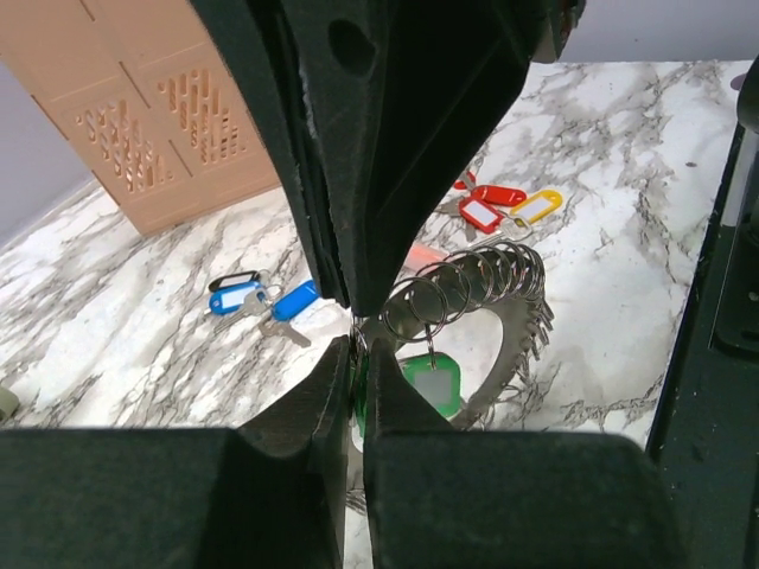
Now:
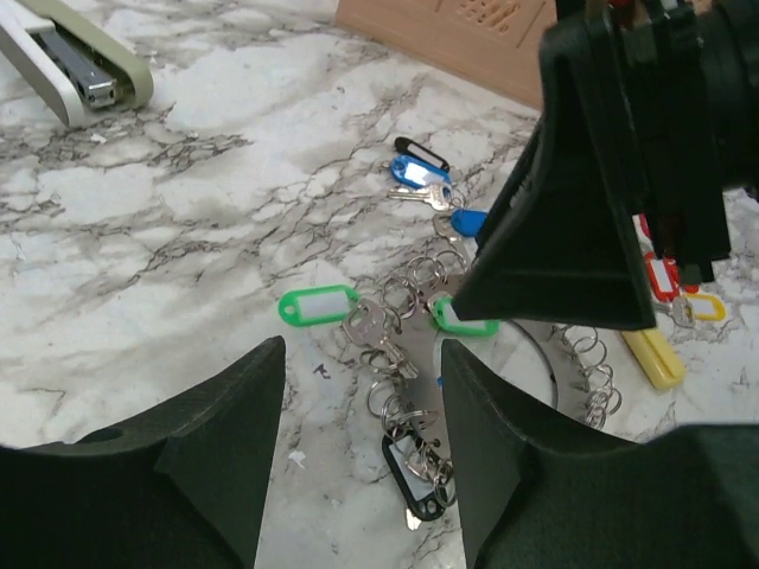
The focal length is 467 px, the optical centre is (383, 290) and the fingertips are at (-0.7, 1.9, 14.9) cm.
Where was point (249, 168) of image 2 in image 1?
[103, 395]
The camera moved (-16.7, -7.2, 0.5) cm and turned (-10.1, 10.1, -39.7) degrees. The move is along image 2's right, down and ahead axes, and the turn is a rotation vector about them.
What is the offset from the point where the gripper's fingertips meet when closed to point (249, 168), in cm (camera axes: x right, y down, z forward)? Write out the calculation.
Same point in image 1: (103, 395)
Lens distortion: small
Without the rotation = (103, 395) rotated by (10.1, -10.1, 39.7) degrees = (3, 63)
Disparity in x = 3 - 249 = -246 px
Pixels from centre = 3 - 383 = -380 px
Depth = (focal length * move right - pixels from centre * move ahead) / disparity = (467 * (-16.7) - (-380) * 0.5) / (-246) = (-7798.9 - (-190)) / (-246) = -7608.9 / (-246) = 30.9 cm
Right of the camera = (x - centre x) * depth / focal length = (249 - 383) * 30.9 / 467 = -8.9 cm
Down from the camera = (y - centre y) * depth / focal length = (168 - 290) * 30.9 / 467 = -8.1 cm
From the fingertips = (right, down, depth) - fingertips = (-8.9, -8.1, 30.9) - (-0.7, 1.9, 14.9) = (-8.2, -10.0, 16.0) cm
Between the fingers? no
